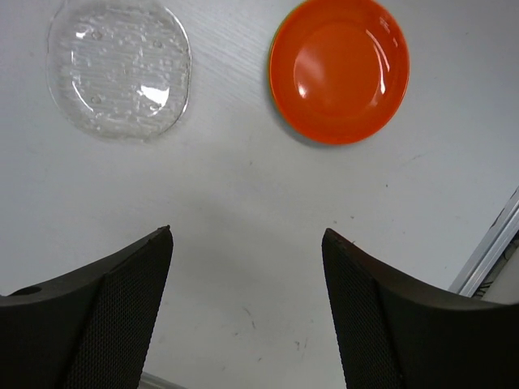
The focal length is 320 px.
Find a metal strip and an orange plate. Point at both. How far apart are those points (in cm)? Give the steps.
Metal strip: at (503, 230), depth ≈ 41.9 cm
Orange plate: at (339, 61), depth ≈ 34.5 cm
Difference across the image ≈ 30.7 cm
Depth difference = 41.9 − 34.5 = 7.4 cm
Distance = √(difference across the image² + depth difference²) = √(30.7² + 7.4²) = 31.6 cm
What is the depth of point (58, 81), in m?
0.34
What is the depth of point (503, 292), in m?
0.45
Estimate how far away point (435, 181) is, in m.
0.39
